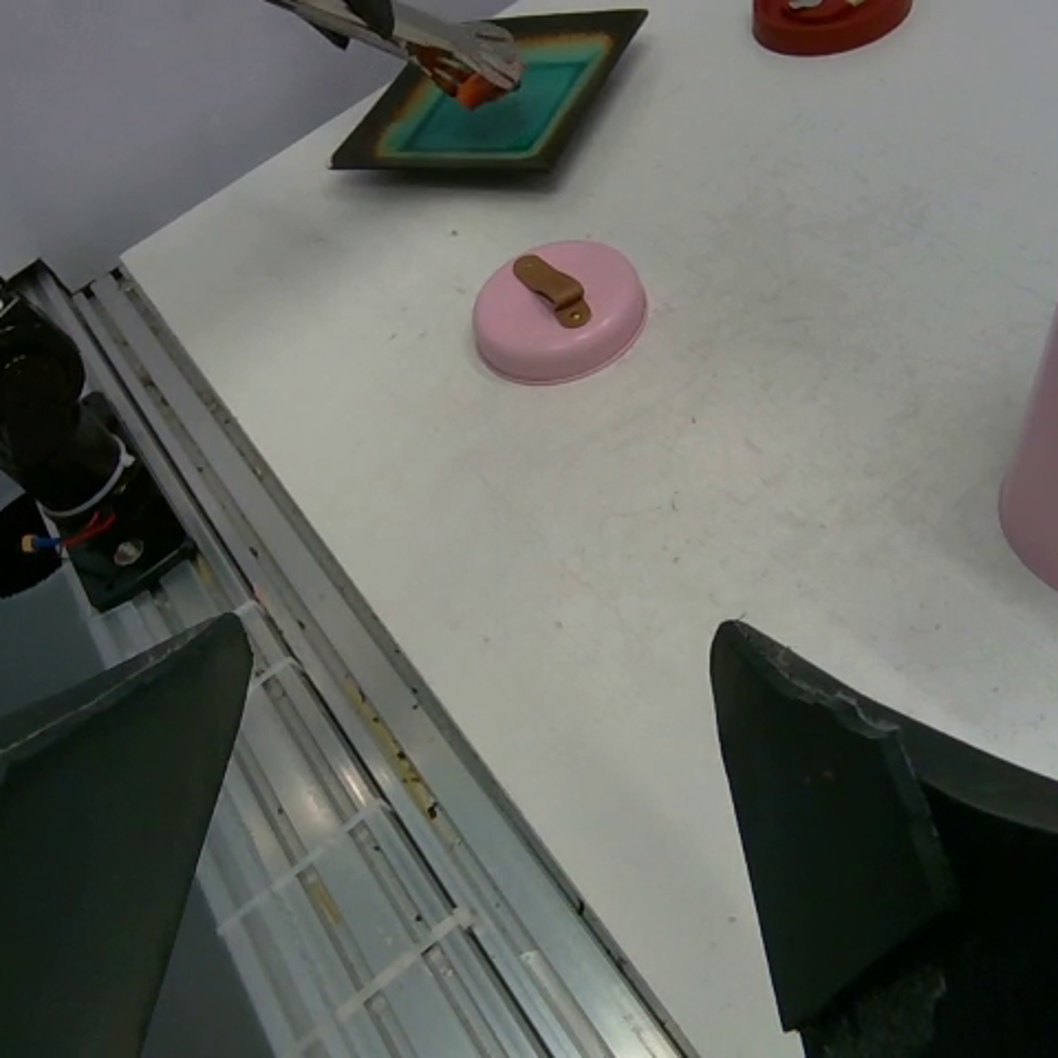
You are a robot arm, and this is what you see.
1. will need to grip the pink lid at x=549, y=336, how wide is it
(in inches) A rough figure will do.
4 inches
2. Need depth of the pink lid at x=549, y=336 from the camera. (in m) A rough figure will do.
0.51 meters
